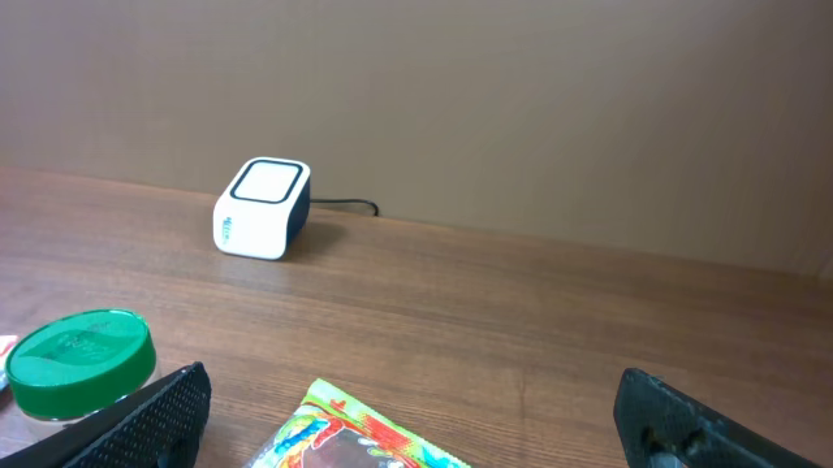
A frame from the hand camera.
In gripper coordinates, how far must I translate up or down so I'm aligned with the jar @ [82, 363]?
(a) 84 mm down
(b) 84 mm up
a
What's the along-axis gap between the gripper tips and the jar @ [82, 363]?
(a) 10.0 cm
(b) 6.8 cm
a
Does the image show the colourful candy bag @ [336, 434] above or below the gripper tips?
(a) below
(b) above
a
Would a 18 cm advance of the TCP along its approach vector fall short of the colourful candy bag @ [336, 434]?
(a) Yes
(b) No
b
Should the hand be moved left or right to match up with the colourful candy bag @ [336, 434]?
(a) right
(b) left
b
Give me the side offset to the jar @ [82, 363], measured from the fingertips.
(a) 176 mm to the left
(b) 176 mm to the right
a
